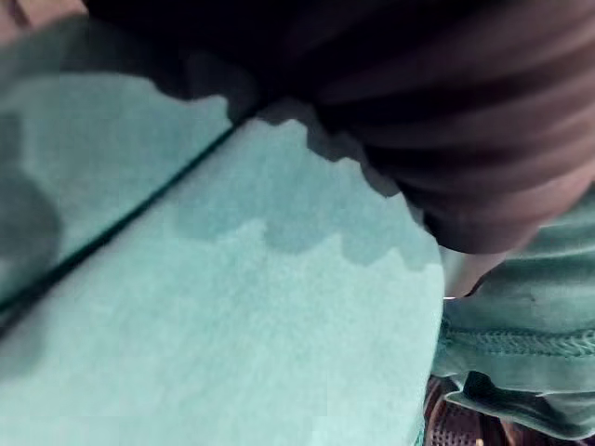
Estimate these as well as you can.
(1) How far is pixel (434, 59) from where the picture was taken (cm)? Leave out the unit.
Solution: 4.6
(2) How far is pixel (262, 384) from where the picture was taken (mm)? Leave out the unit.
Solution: 62
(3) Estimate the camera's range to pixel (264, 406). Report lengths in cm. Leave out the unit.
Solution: 6.1
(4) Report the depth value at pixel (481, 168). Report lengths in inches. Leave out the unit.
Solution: 2.4
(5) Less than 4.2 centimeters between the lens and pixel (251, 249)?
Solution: no
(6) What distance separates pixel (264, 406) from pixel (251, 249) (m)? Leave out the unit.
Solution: 0.035
